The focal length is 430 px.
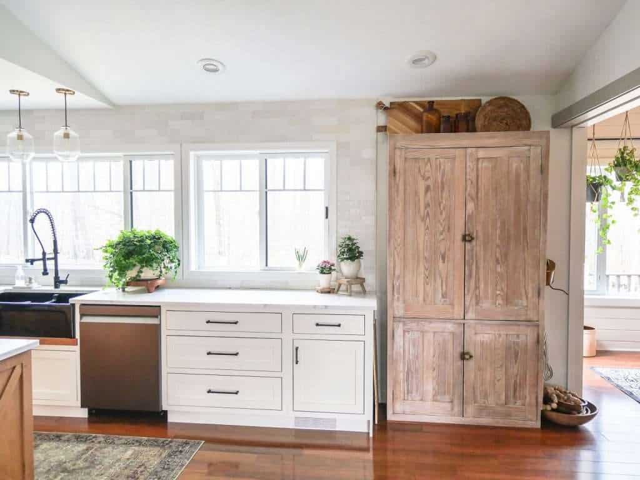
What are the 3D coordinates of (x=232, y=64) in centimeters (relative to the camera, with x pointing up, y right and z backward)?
(123, -61, -301)

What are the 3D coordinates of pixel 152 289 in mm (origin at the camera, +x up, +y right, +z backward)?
(-381, -1304, -3334)

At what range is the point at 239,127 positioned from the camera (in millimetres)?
3498

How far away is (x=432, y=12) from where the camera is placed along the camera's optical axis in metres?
2.47

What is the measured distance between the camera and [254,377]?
2928 millimetres

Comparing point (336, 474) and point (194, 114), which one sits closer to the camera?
point (336, 474)

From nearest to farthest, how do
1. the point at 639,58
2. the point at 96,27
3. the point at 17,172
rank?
the point at 639,58 < the point at 96,27 < the point at 17,172

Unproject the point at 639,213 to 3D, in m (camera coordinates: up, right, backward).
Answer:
(0.27, 3.24, -4.36)

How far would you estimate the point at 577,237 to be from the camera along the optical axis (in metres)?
3.20

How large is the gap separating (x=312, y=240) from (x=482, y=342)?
4.96ft

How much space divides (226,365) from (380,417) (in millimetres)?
1169

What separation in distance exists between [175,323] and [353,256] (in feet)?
4.43

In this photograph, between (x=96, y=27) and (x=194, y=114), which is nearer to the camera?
(x=96, y=27)

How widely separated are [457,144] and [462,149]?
4 cm

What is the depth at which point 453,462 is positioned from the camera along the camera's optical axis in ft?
8.28

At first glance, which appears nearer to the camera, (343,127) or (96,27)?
(96,27)

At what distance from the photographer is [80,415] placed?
3111 mm

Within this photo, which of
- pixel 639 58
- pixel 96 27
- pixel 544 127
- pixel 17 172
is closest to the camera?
pixel 639 58

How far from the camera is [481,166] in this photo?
9.36ft

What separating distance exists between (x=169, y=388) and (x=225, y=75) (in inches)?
89.5

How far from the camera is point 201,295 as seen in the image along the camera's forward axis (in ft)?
10.6

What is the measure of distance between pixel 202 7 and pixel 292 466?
8.89ft

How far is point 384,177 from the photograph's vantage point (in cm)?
336
